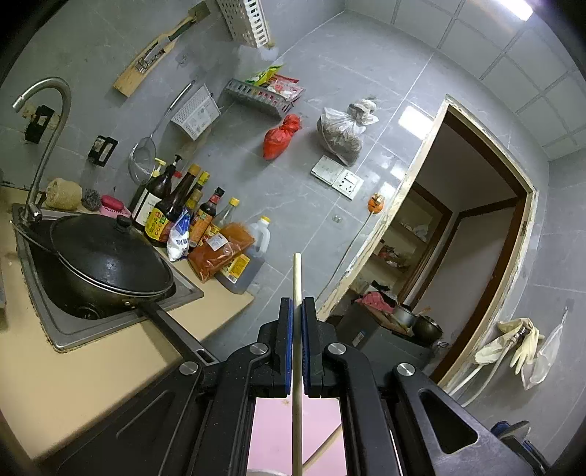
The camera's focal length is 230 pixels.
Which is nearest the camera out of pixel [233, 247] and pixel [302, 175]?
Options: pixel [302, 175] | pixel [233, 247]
pixel [233, 247]
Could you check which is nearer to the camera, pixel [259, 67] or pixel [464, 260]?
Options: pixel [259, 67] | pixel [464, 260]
pixel [259, 67]
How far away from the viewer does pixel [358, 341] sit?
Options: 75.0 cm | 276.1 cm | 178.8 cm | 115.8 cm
115.8 cm
